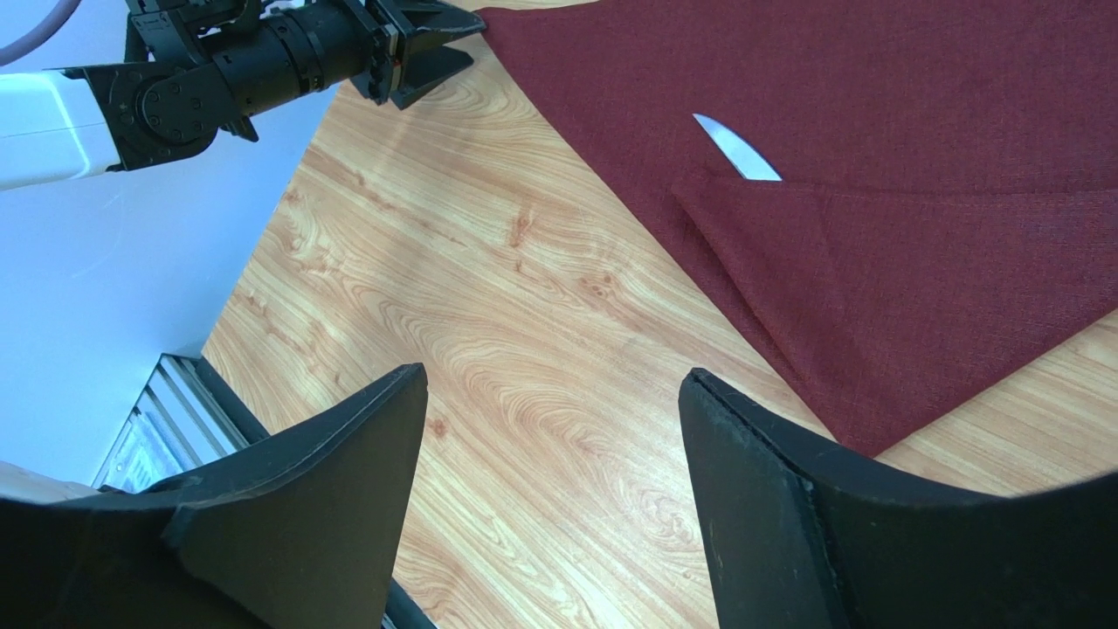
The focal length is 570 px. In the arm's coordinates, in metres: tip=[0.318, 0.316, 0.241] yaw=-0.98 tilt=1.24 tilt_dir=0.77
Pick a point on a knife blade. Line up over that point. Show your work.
Knife blade: pixel (735, 147)
Going straight down, the gripper lands at: (730, 441)
Error right in the picture ~ 0.025 m
Error up in the picture ~ 0.189 m
Picture right, in the arm's axes = (cos(yaw), sin(yaw)) = (cos(-0.98), sin(-0.98)) = (0.557, -0.830)
Picture up, in the arm's axes = (-sin(yaw), cos(yaw)) = (0.830, 0.557)
Move = error right * picture right + error up * picture up = 0.025 * (0.557, -0.830) + 0.189 * (0.830, 0.557) = (0.171, 0.085) m
New position = tip + move = (0.318, 0.316) + (0.171, 0.085) = (0.489, 0.401) m
Distance to move = sqrt(0.171**2 + 0.085**2) = 0.191 m
Lined up before the move (within 0.02 m)? 0.191 >= 0.02, so no
